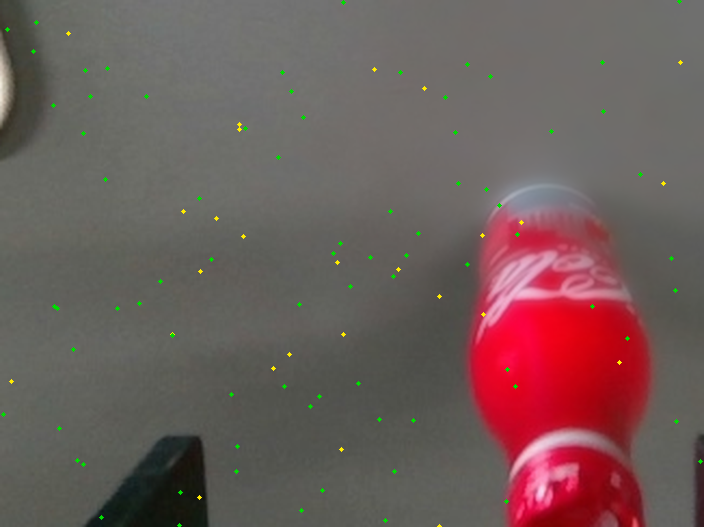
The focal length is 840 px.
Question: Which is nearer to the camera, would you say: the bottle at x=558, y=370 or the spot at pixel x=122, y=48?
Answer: The nearer one is the bottle at x=558, y=370.

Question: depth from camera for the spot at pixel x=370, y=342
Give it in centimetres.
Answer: Looks like 35.3 cm.

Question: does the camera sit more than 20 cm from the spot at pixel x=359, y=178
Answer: Yes

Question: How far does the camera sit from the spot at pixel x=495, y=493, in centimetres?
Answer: 36.7 cm, roughly.

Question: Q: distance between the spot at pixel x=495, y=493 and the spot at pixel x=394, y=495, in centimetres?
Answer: 4.4 cm or so.

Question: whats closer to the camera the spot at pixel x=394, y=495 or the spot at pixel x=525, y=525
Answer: That would be the spot at pixel x=525, y=525.

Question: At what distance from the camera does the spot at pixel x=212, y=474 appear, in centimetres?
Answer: Estimated at 38.5 cm.

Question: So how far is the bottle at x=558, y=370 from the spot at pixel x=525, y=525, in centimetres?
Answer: They're about 4.1 cm apart.

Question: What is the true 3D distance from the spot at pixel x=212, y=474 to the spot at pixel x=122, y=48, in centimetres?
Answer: Around 18.3 cm.

